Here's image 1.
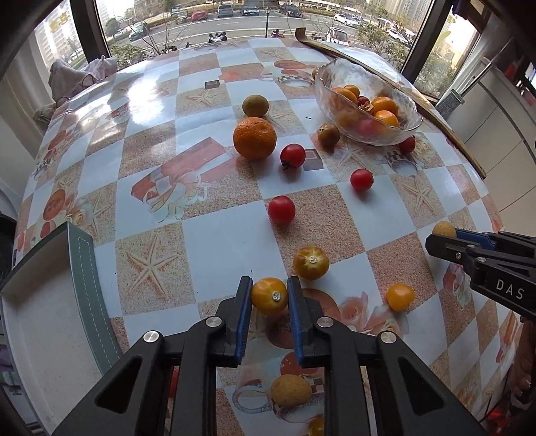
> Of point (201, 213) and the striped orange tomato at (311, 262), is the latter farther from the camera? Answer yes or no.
no
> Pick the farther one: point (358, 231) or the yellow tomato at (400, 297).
point (358, 231)
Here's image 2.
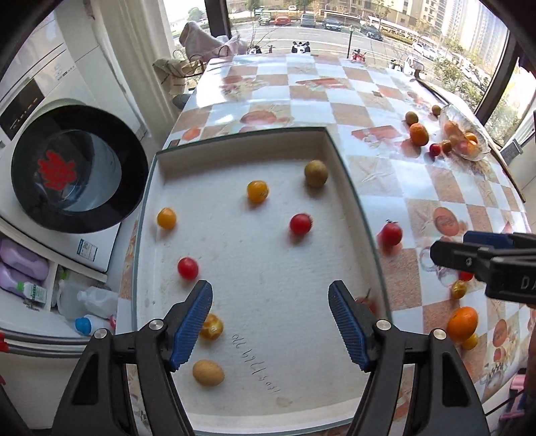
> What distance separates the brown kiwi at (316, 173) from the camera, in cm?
20 cm
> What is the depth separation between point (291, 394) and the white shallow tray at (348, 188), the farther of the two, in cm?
5 cm
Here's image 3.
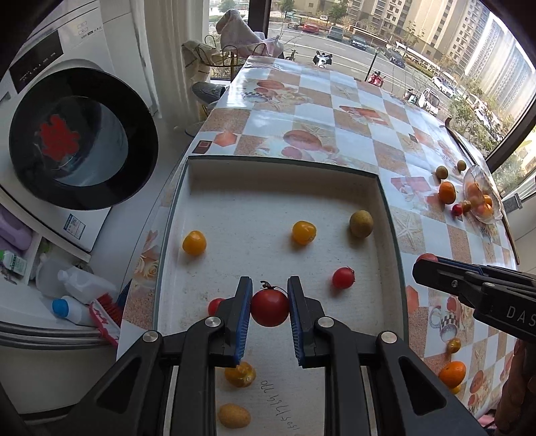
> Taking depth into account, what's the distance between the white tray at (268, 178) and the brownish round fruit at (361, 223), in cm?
11 cm
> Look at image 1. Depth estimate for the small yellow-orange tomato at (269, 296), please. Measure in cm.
11 cm
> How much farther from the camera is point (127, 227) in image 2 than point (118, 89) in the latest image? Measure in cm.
58 cm
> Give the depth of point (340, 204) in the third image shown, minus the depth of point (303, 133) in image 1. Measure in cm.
3 cm
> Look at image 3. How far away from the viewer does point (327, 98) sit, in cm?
33 cm
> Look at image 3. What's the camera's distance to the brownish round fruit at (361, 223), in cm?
19 cm
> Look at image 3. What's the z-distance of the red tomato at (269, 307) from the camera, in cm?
11 cm
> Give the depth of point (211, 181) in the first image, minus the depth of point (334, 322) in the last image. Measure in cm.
9 cm
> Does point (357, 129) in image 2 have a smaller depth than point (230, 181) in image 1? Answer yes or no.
no
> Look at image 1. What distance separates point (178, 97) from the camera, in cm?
21 cm
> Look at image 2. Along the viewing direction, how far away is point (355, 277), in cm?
18 cm
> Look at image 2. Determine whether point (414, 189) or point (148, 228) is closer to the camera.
point (148, 228)
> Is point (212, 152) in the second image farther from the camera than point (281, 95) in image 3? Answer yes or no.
no
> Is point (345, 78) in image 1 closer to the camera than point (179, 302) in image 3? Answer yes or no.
no
